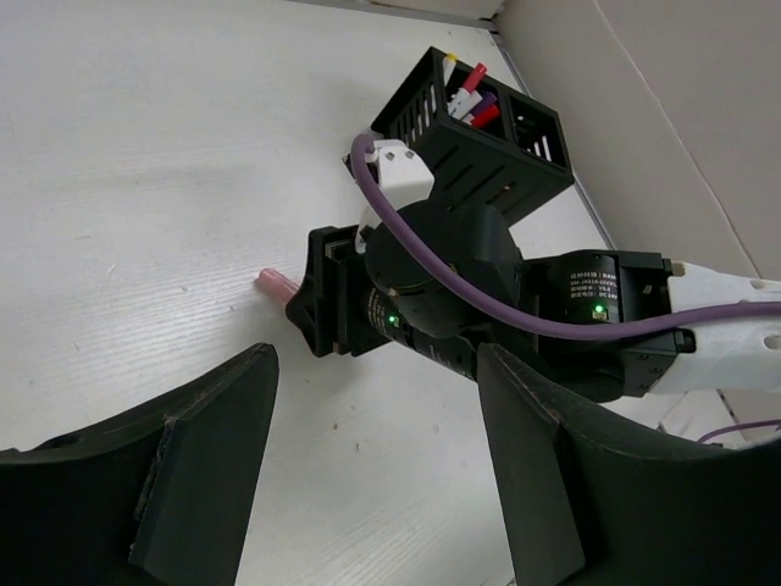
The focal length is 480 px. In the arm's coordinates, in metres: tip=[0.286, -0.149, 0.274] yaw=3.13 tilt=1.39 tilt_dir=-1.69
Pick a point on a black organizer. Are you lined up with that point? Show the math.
Black organizer: pixel (508, 165)
Where the gripper would land if lowered straight down: (207, 461)
Gap right in the picture: about 0.229 m
Gap up in the picture: about 0.298 m
Picture right, in the arm's axes = (cos(yaw), sin(yaw)) = (cos(3.13), sin(3.13)) = (-1.000, 0.012)
Picture up, in the arm's axes = (-sin(yaw), cos(yaw)) = (-0.012, -1.000)
Move = gap right * picture right + gap up * picture up = 0.229 * (-1.000, 0.012) + 0.298 * (-0.012, -1.000) = (-0.233, -0.295) m
Target = tip + move = (0.286, -0.149) + (-0.233, -0.295) = (0.053, -0.444) m
Length of the move = sqrt((-0.233)^2 + (-0.295)^2) = 0.376 m
Lined up (within 0.02 m)? 0.376 >= 0.02, so no
